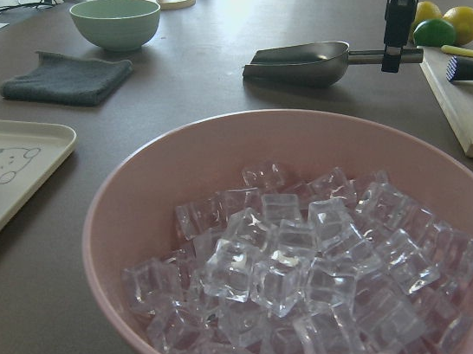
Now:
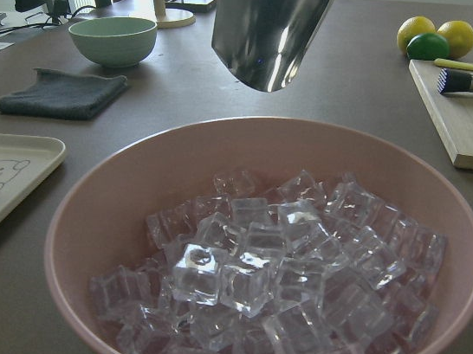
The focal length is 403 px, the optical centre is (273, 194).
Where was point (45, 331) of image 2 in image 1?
[74, 323]
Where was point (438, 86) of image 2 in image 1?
[447, 74]
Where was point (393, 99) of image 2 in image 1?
[402, 86]
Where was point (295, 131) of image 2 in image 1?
[320, 122]
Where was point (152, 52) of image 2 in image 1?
[155, 35]
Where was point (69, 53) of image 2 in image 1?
[69, 35]
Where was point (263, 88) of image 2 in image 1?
moved
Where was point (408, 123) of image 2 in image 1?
[418, 111]
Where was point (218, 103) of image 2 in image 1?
[226, 89]
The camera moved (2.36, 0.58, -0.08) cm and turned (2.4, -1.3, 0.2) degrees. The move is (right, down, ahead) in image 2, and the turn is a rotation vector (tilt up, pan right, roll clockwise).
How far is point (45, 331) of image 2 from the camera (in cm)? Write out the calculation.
Same point in image 1: (74, 323)
Lens distortion: small
Without the rotation = (74, 323) rotated by (-2.4, 1.3, -0.2) degrees = (83, 341)
Shift in x = 83 − 45 = 38 px
Pixels from centre = 83 − 273 = -190 px
Depth = (focal length × move right − pixels from centre × move ahead) / shift = (403 × 2.36 − (-190) × (-0.08)) / 38 = (951.08 − 15.2) / 38 = 935.88 / 38 = 24.6 cm
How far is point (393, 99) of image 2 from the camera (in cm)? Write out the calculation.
Same point in image 1: (402, 86)
Lens distortion: small
Without the rotation = (402, 86) rotated by (-2.4, 1.3, -0.2) degrees = (410, 103)
Shift in x = 410 − 393 = 17 px
Pixels from centre = 410 − 273 = 137 px
Depth = (focal length × move right − pixels from centre × move ahead) / shift = (403 × 2.36 − 137 × (-0.08)) / 17 = (951.08 − (-10.96)) / 17 = 962.04 / 17 = 56.6 cm
